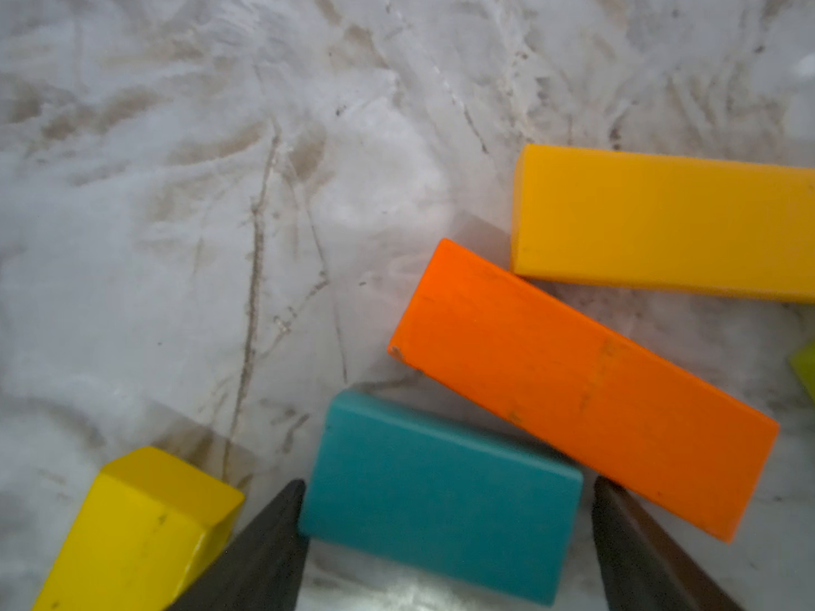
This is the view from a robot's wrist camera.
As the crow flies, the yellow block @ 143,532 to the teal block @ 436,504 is 6.6 centimetres.
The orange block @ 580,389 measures 2.9 centimetres across.
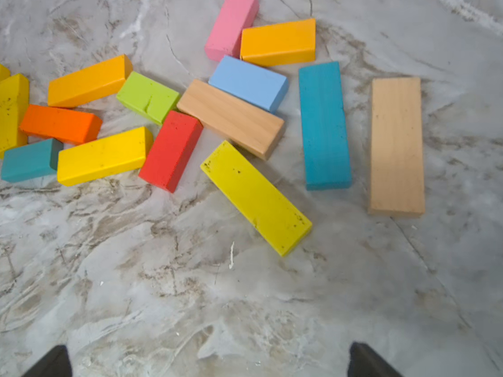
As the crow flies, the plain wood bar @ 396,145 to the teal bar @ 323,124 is 4.7 centimetres.
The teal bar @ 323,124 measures 2.9 centimetres across.
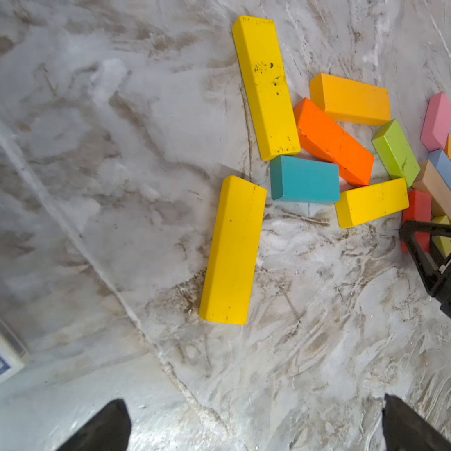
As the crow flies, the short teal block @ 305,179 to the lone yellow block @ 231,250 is 8.4 centimetres.
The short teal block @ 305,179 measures 3.2 centimetres across.
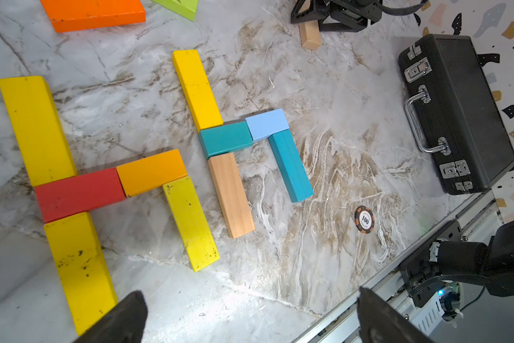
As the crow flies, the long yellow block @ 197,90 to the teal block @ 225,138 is 6.1 centimetres.
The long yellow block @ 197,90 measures 3.2 centimetres across.
